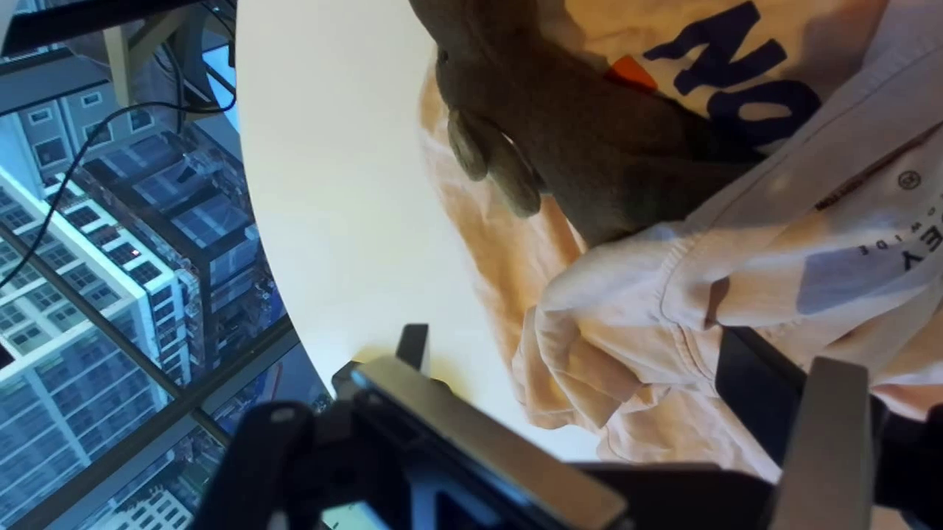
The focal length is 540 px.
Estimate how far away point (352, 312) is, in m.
0.476
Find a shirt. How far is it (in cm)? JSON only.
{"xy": [508, 273], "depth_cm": 33.0}
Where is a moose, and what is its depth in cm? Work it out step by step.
Location: (574, 117)
Edges: (506, 199), (594, 68)
Apparent size = sqrt((594 - 506)^2 + (199 - 68)^2) = 158 px
Actual size ≈ 6.7 cm
Depth = focal length * actual size / apparent size = 540 * 6.7 / 158 = 22.9 cm
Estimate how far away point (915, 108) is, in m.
0.158
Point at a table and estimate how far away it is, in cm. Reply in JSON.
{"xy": [339, 205], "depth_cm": 40.2}
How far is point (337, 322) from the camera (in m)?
0.502
